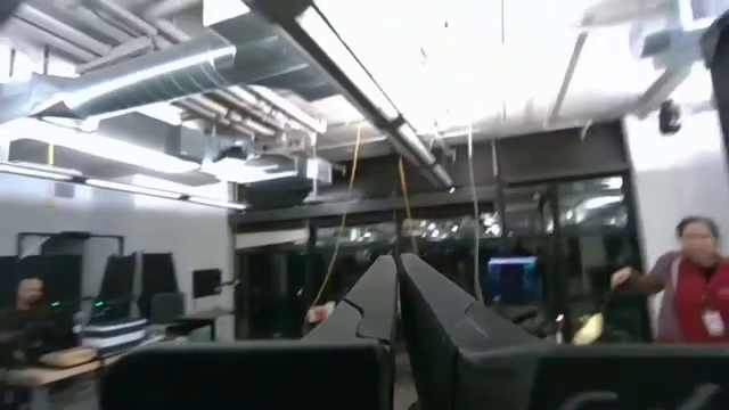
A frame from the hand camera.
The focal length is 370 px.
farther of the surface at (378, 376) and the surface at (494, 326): surface at (494, 326)
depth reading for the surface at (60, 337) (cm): 296
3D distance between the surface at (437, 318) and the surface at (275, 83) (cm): 241
